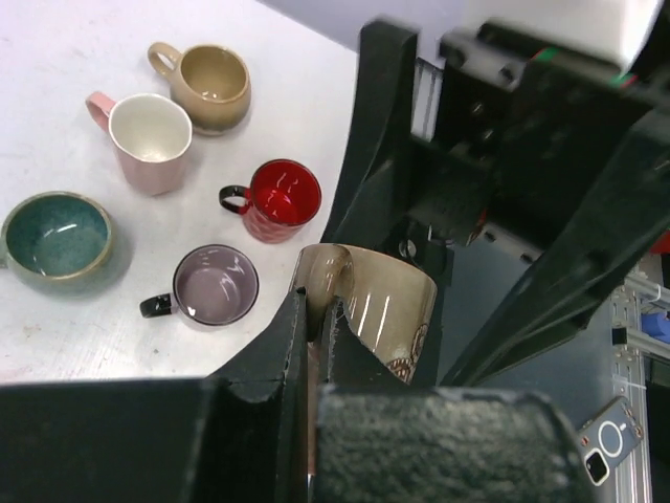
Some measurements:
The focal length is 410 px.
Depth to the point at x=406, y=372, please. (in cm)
Depth: 16.4 cm.
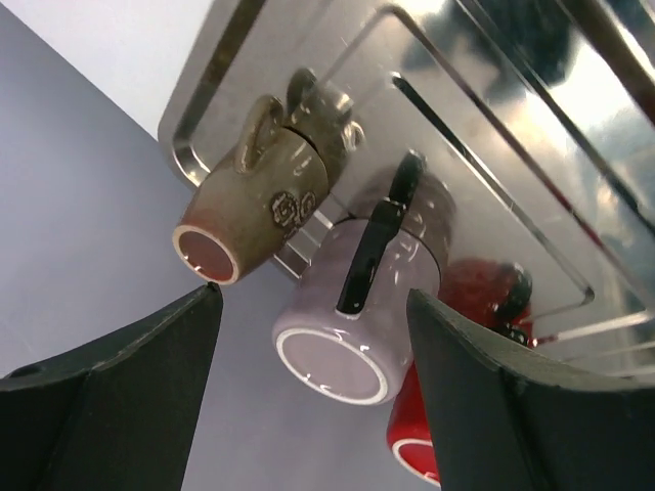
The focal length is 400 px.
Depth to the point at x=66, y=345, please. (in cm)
Depth: 25.6 cm.
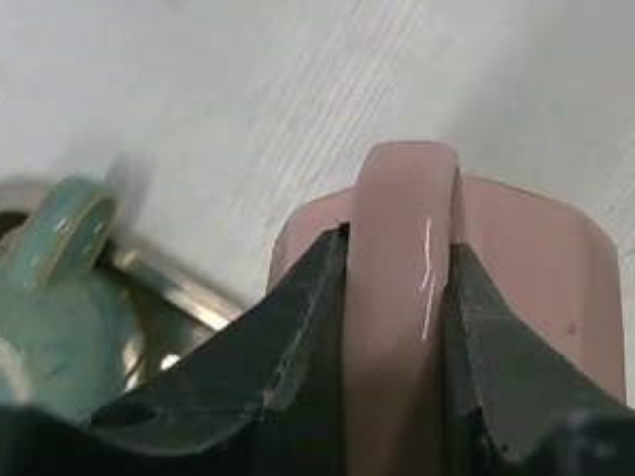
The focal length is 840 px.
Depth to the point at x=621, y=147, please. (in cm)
Depth: 35.4 cm.
